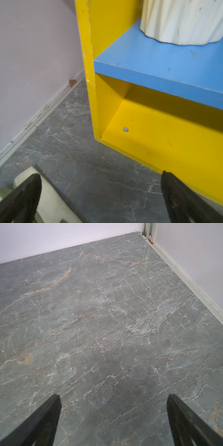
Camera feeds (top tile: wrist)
1. Tell me the end-effector-frame translation to the white pot located at 189,23. Measure in centimeters. Number only. Positive means right and down and forward.
[+8.4, -10.3, +7.4]
2. Is the rack located at 189,154 left or right of the gripper, and by how much in centimeters? Number only. Use signs: + is right.
+13.7
3. After going 10 cm forward, am I still short of the rack located at 189,154? True or false?
False.
